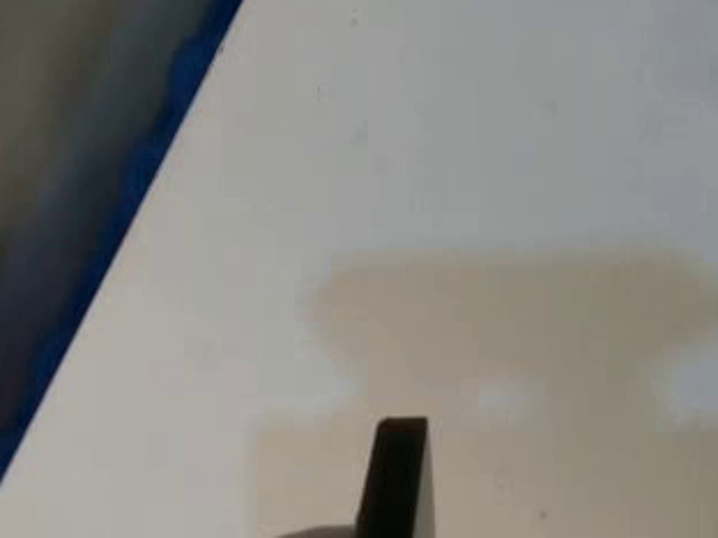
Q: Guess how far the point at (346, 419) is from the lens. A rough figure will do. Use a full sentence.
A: The camera depth at the point at (346, 419) is 0.38 metres.
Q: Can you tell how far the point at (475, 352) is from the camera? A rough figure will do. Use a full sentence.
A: Measured from the camera, the point at (475, 352) is 0.37 metres away.
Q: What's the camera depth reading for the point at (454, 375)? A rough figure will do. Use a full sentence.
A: The camera depth at the point at (454, 375) is 0.37 metres.
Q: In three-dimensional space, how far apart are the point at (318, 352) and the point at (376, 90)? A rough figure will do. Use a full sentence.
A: The 3D distance between the point at (318, 352) and the point at (376, 90) comes to 0.07 metres.
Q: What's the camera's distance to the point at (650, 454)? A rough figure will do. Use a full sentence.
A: The z-distance from the camera to the point at (650, 454) is 0.35 metres.
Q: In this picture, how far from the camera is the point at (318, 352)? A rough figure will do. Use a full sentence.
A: Along the camera's viewing axis, the point at (318, 352) is 0.39 metres out.
